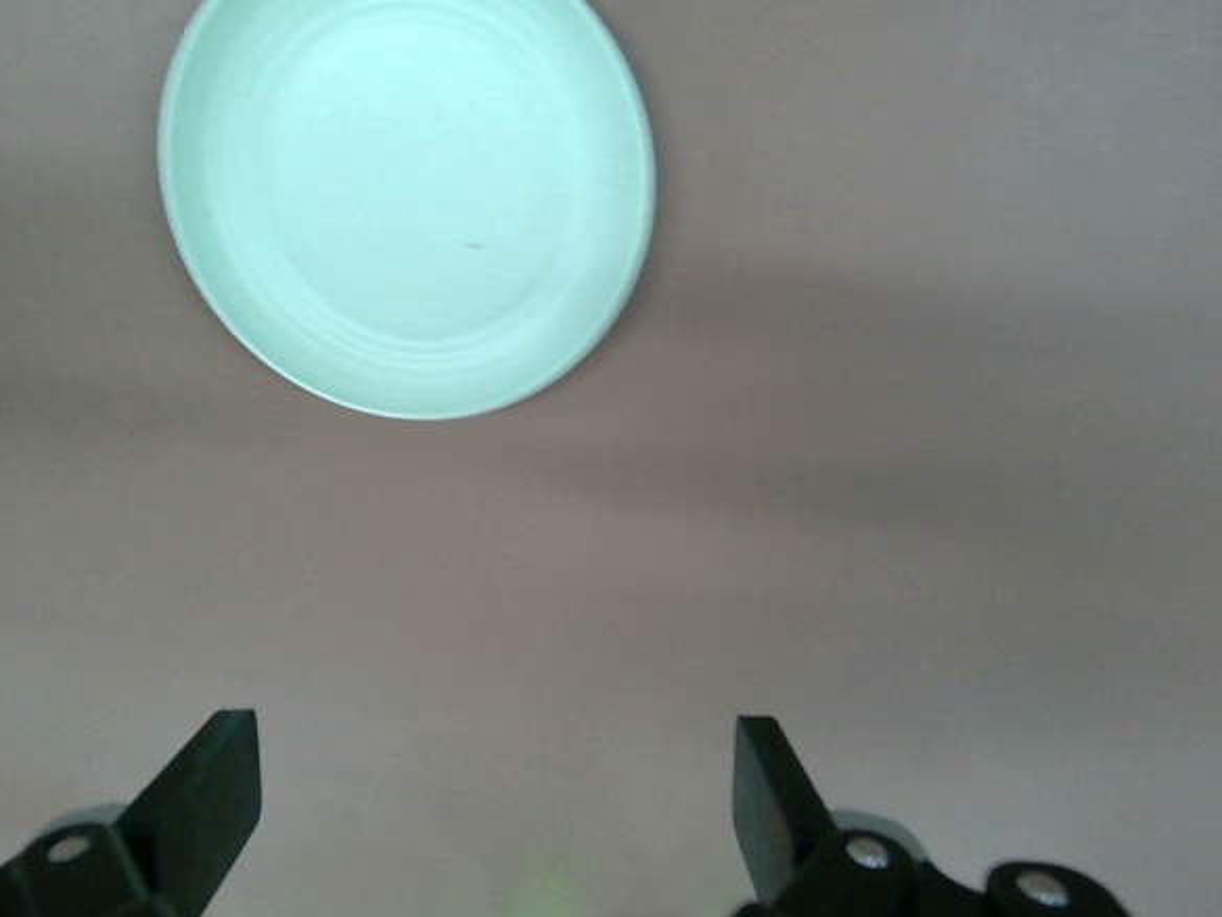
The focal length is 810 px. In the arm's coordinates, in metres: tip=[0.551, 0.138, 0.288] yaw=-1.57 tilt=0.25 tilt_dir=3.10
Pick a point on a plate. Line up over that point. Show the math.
Plate: pixel (406, 151)
Where the gripper would land: (535, 363)
Gap right in the picture ≈ -0.061 m
Gap up in the picture ≈ 0.104 m
Picture right, in the arm's axes = (cos(yaw), sin(yaw)) = (cos(-1.57), sin(-1.57)) = (0.001, -1.000)
Picture up, in the arm's axes = (-sin(yaw), cos(yaw)) = (1.000, 0.001)
Move = gap right · picture right + gap up · picture up = -0.061 · (0.001, -1.000) + 0.104 · (1.000, 0.001) = (0.104, 0.061) m
Goal = tip + move = (0.551, 0.138) + (0.104, 0.061) = (0.655, 0.199) m
Length of the move = √(0.104² + 0.061²) = 0.121 m
Lined up already (within 0.02 m)? 0.121 ≥ 0.02, so no
